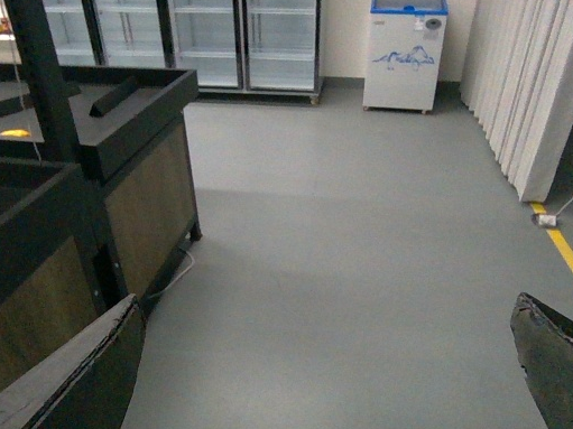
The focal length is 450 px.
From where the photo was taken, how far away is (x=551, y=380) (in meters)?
0.087

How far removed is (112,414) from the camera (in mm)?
91

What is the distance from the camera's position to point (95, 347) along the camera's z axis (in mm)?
81

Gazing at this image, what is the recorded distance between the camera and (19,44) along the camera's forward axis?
32.18 inches

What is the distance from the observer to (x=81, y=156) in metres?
0.970

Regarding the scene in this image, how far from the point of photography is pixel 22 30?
802 millimetres
